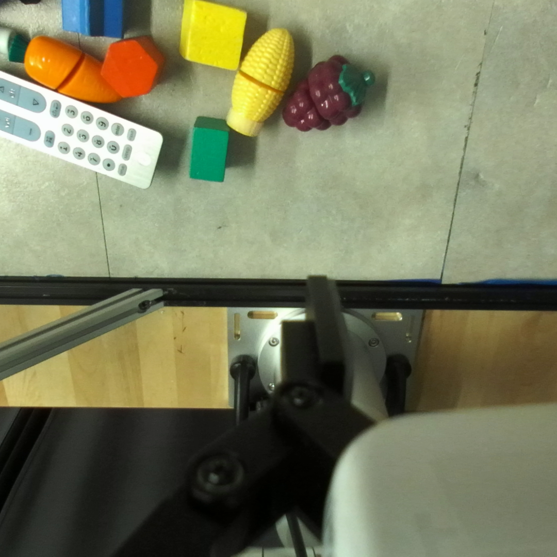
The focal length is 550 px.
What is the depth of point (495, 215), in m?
0.48
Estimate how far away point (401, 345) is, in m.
0.54
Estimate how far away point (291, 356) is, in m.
0.13
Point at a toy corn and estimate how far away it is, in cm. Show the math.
Pixel: (261, 84)
Opposite edges: (236, 130), (286, 31)
Size in pixels = sqrt((286 - 236)^2 + (130 - 31)^2) = 111 px
Real size: about 7.8 cm
Depth = focal length * real size / size in pixels = 550 * 7.8 / 111 = 38.6 cm
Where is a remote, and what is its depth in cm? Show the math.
Pixel: (13, 109)
Opposite edges: (48, 153), (69, 97)
Size in pixels = sqrt((69 - 48)^2 + (153 - 97)^2) = 60 px
Real size: about 4.7 cm
Depth = focal length * real size / size in pixels = 550 * 4.7 / 60 = 43.1 cm
